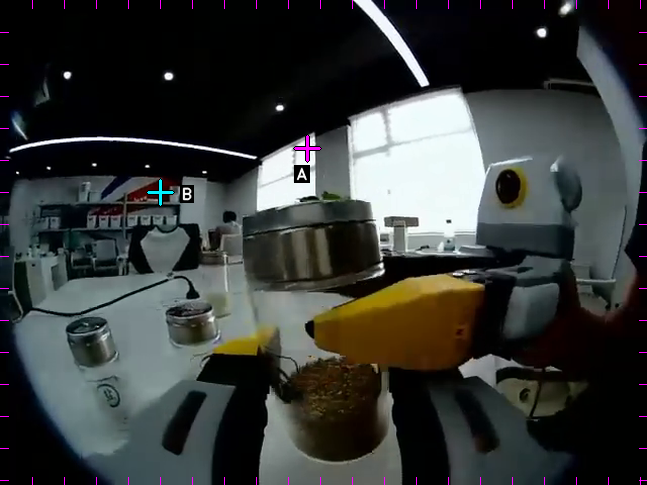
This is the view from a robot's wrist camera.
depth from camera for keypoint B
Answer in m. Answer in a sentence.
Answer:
The camera is 3.62 m from keypoint B.
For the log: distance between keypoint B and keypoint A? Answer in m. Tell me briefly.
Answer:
Around 3.56 m.
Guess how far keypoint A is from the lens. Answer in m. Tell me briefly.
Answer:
3.38 m from the camera.
